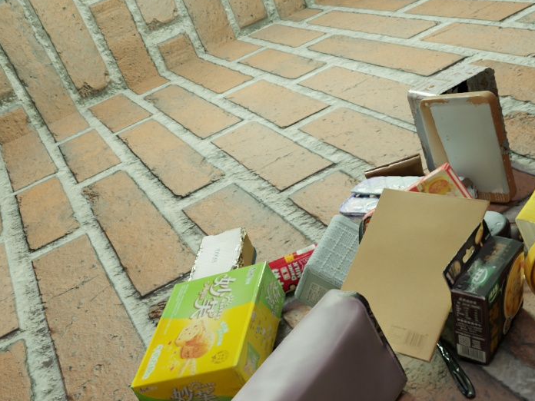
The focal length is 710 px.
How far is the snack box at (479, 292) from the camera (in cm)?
82.0
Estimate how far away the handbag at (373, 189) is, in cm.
111.3
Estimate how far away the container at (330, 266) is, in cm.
98.2
